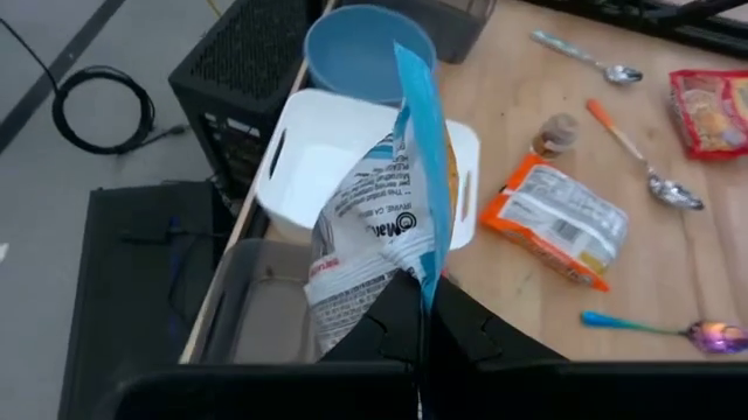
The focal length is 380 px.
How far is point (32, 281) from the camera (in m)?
1.110
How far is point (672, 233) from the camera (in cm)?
46.2
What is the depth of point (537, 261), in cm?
42.1
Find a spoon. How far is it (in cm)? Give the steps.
Pixel: (622, 75)
Edge pixels: (533, 39), (636, 81)
Apparent span = √((636 - 533)² + (81 - 39)²) = 111 px
Actual span ≈ 16.3 cm
Distance from the camera = focal length · actual span / apparent span = 380 · 16.3 / 111 = 55.8 cm
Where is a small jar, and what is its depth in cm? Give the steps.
Pixel: (554, 139)
Edge pixels: (543, 156), (569, 116)
Apparent span = √((569 - 543)² + (156 - 116)²) = 48 px
Actual span ≈ 5.4 cm
Distance from the camera = focal length · actual span / apparent span = 380 · 5.4 / 48 = 42.8 cm
